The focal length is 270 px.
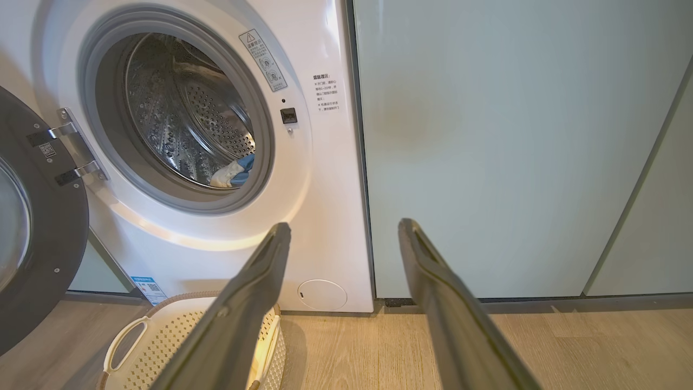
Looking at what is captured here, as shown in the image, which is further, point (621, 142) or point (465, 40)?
point (621, 142)

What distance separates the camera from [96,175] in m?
0.481

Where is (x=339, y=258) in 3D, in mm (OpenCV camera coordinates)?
(-13, 122, 509)

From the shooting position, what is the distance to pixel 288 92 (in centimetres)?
37.4

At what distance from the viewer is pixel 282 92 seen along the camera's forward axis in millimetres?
375

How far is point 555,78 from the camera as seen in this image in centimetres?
31.5

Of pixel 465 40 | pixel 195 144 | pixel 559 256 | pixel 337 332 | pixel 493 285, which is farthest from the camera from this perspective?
pixel 195 144

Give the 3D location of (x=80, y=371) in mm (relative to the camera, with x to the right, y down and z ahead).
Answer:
(-609, 405, 565)

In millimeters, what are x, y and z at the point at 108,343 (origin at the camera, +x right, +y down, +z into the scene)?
(-588, 366, 623)

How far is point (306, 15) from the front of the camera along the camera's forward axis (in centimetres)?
30.6

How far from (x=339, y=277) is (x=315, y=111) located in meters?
0.332

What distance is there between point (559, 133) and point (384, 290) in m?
0.398

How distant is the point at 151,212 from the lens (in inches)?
20.54

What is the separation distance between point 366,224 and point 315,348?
310mm

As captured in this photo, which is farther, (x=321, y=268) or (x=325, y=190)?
(x=321, y=268)

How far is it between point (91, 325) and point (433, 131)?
3.145ft

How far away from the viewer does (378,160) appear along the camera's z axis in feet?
1.290

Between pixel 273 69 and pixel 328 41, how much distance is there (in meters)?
0.090

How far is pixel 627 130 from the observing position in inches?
13.28

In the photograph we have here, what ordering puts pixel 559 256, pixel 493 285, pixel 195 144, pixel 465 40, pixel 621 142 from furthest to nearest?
pixel 195 144 > pixel 493 285 > pixel 559 256 > pixel 621 142 > pixel 465 40

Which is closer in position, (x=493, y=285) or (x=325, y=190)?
(x=325, y=190)

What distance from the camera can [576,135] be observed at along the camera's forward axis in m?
0.347

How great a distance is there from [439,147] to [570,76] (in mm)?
173
